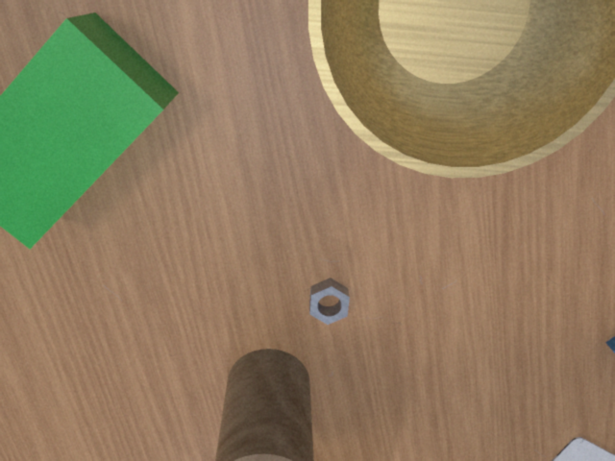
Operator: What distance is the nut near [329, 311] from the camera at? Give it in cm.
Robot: about 21.1cm
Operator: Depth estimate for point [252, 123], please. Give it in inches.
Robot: about 7.4in
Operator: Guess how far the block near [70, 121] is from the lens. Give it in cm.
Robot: about 16.2cm
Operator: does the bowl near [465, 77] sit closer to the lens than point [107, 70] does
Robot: no
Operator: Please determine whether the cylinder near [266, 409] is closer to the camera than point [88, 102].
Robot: no
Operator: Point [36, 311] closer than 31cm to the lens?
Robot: yes
